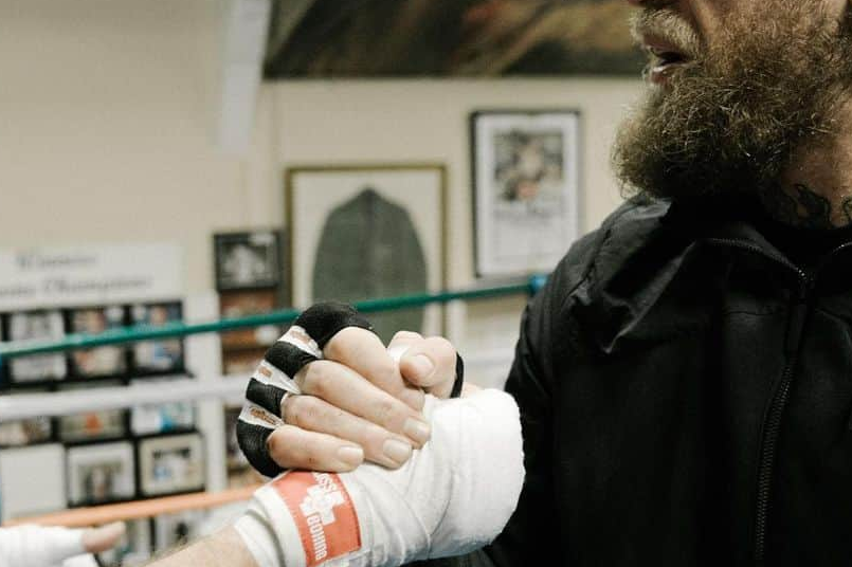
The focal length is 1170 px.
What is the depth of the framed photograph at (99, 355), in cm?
556.6
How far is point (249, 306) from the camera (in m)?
5.770
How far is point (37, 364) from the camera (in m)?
5.441
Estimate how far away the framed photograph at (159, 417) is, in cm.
561.7
